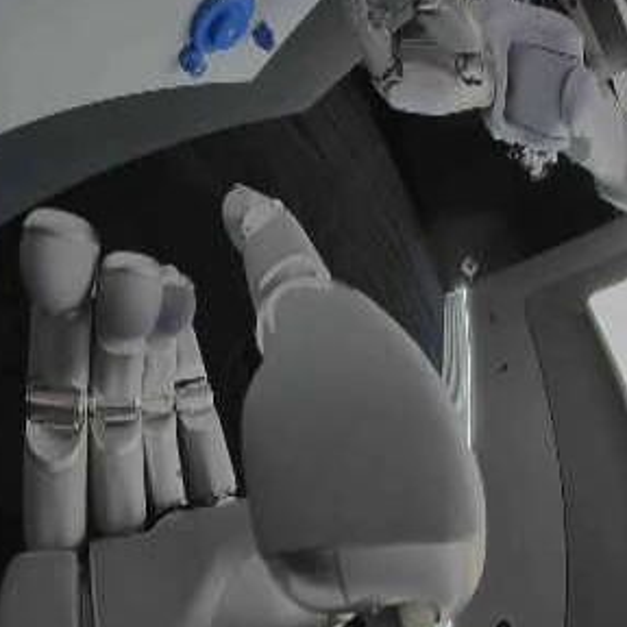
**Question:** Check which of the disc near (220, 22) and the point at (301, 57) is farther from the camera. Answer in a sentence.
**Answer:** The point at (301, 57), it's more distant.

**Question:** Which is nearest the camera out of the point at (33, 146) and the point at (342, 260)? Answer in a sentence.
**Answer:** That's the point at (33, 146).

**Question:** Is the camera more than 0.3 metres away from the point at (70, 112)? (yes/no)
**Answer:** No

